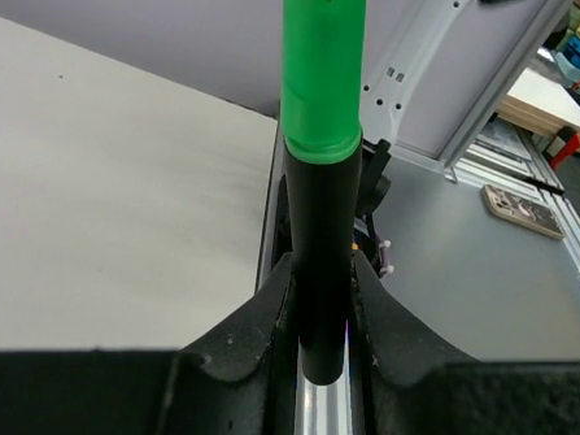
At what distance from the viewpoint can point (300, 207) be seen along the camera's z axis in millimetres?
117

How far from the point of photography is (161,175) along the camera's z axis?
571 millimetres

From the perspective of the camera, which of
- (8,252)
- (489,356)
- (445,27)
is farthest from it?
(489,356)

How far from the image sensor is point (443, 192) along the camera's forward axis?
2.602 feet

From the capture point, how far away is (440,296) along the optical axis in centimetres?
60.5

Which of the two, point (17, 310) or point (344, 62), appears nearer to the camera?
point (344, 62)

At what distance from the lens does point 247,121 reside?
2.368 feet

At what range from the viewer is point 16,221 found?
1.500 feet

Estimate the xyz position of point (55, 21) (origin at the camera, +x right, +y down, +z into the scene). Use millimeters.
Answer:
(-335, -281, 738)

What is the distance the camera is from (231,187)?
0.604 m

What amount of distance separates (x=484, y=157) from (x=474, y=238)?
0.914ft

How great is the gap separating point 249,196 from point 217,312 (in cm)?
17.6

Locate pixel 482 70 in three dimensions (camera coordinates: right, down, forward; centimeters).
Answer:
(30.0, -22.9, 76.6)

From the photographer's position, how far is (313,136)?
4.03 inches

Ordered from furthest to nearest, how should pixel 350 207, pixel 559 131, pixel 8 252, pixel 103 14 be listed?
pixel 559 131 → pixel 103 14 → pixel 8 252 → pixel 350 207

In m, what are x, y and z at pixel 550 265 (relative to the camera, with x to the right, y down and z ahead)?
(0.402, 0.074, 0.757)

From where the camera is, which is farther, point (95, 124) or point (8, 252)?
point (95, 124)

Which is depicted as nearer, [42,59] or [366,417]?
[366,417]

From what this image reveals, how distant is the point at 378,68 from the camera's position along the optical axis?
1.537 feet

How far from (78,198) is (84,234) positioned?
4.8 centimetres

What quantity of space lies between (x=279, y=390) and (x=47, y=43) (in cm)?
71.6

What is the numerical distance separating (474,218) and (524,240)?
0.096 metres

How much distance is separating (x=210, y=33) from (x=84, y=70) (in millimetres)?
186
